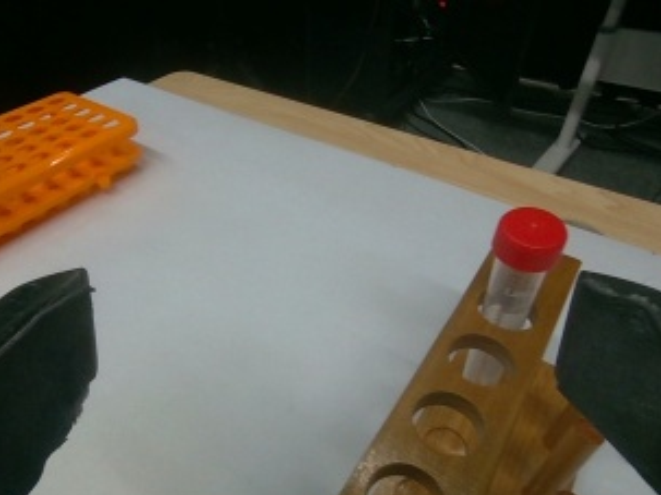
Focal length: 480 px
the red cap at x=529, y=240 grip opening (cm) ... 1.9
camera-to-red cap at x=529, y=240 distance (cm) ... 14.8
